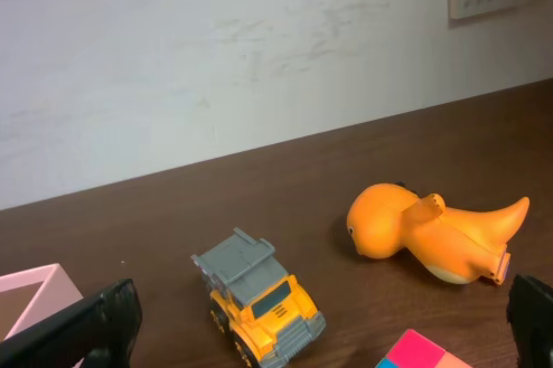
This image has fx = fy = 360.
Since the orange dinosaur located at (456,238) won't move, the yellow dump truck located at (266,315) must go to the right in the image to meet it.
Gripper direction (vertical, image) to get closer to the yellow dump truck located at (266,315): down.
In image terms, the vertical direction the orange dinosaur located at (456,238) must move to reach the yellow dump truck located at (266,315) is down.
